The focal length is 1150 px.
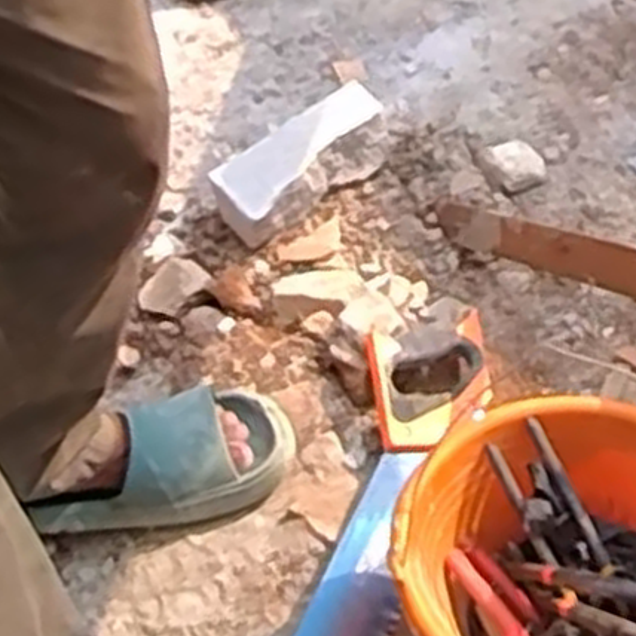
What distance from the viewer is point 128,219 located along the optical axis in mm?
746

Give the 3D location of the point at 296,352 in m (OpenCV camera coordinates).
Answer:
(-0.021, 0.036, 1.156)

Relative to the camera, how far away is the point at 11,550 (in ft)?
2.296

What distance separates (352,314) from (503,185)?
10.94 inches

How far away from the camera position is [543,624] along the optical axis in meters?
0.869

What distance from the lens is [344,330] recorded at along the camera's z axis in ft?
3.643

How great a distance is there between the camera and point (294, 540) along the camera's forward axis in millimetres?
1000

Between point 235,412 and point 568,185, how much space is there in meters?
0.474

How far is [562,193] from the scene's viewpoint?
1268 millimetres

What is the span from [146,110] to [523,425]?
0.369 metres

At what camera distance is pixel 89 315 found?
81.7cm

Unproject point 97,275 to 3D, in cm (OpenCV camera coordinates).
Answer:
(-14.7, -2.7, 78.5)

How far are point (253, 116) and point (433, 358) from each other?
1.517 feet

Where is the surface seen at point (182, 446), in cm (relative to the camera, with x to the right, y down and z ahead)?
(-12.0, 11.4, 102.1)

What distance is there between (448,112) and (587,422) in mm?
613

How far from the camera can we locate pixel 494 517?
0.918 meters

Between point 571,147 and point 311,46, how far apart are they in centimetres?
37.9

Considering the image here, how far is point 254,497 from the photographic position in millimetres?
1024
